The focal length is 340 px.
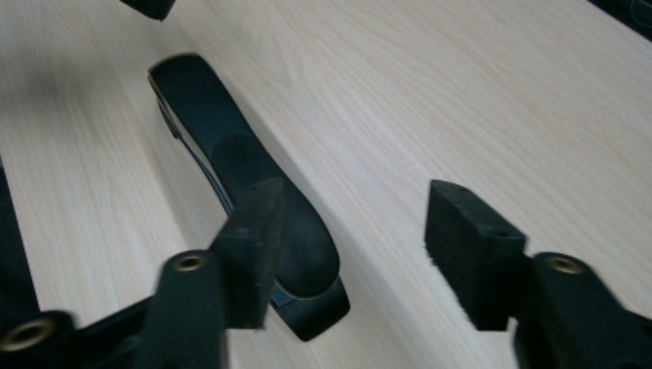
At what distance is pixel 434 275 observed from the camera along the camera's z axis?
237mm

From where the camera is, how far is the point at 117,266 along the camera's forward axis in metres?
0.233

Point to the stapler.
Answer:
(254,191)

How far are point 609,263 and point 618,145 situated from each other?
0.117 m

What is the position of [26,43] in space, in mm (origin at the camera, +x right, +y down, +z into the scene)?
(-294, -138, 328)

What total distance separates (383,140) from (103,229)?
22.9cm

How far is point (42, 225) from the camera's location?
24.5 centimetres

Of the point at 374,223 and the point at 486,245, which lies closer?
the point at 486,245

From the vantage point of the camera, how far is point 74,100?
0.979 ft

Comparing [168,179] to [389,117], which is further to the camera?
[389,117]

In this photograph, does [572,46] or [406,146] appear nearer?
[406,146]

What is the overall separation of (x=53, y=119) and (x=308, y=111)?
0.222 metres

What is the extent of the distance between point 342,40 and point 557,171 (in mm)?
234

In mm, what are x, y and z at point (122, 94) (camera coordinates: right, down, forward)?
(-186, -82, 303)

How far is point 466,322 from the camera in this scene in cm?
22.3

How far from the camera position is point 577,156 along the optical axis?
0.945 feet

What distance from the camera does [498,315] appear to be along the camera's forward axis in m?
0.075

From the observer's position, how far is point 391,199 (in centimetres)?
26.3
